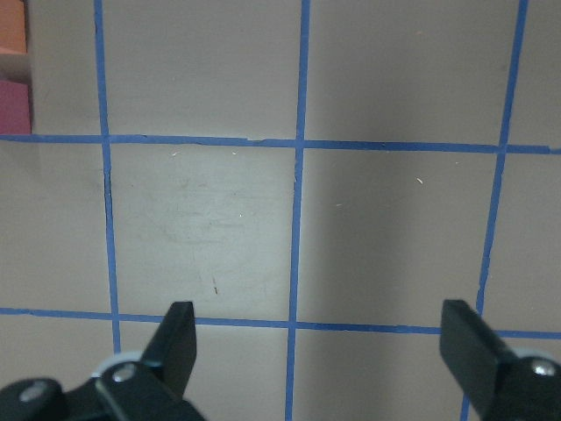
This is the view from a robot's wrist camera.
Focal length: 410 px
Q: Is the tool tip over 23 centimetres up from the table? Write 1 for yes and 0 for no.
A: 1
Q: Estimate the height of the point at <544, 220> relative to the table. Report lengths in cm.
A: 0.0 centimetres
